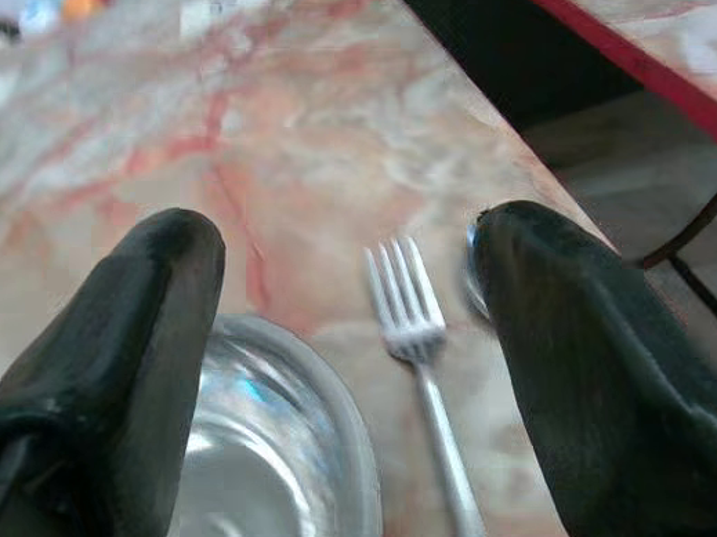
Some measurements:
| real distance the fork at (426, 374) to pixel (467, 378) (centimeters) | 1.5 |
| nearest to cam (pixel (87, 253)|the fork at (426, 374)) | fork at (426, 374) |
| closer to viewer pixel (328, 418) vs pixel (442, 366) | pixel (328, 418) |
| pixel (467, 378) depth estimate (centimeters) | 19.5 |
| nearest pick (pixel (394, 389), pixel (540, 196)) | pixel (394, 389) |
